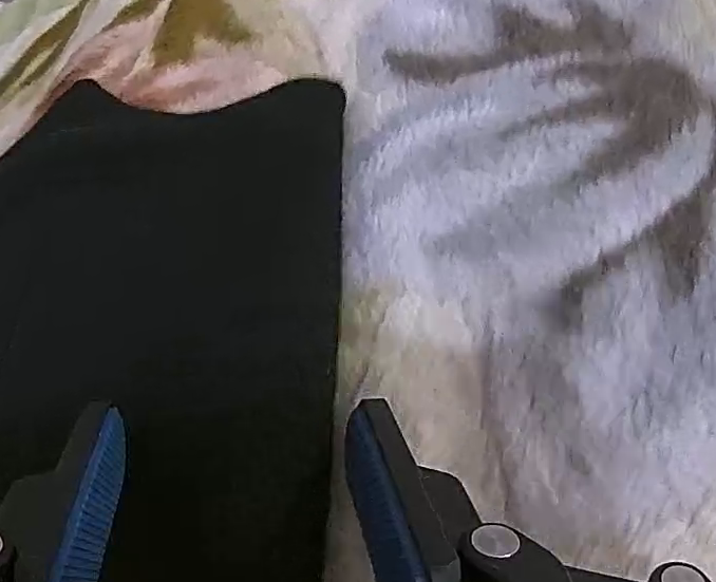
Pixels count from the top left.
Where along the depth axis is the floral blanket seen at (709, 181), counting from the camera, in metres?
0.122m.
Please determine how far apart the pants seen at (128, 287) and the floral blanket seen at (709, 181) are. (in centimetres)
My estimate is 13.4cm.
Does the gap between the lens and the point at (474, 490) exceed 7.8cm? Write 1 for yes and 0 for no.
1
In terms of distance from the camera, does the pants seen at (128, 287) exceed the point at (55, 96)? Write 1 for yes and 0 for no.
0
